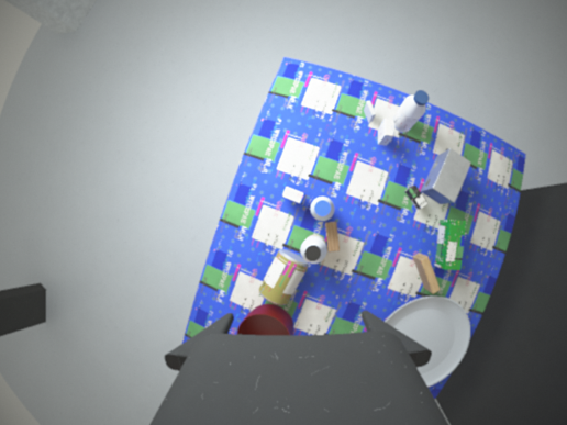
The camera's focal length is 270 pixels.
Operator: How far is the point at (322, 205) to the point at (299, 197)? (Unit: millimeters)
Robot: 92
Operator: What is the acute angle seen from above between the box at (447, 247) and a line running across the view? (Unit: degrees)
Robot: 85
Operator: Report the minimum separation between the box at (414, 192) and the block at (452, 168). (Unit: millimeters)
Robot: 13
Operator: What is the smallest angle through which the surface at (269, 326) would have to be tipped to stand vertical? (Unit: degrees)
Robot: 90
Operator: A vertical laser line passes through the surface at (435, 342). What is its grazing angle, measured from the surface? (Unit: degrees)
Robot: 90
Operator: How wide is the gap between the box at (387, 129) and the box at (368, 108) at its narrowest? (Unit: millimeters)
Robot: 25
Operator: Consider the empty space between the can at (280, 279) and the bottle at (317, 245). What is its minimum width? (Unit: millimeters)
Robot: 12
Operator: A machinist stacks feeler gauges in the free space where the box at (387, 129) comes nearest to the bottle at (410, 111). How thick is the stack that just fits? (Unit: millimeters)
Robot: 24
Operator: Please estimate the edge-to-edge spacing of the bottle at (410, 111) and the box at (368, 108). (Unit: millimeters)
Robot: 52
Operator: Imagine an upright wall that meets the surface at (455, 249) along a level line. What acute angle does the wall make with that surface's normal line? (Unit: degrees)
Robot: 0
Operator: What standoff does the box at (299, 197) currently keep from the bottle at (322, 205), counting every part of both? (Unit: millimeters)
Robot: 23
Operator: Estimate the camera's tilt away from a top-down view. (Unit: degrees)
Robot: 9
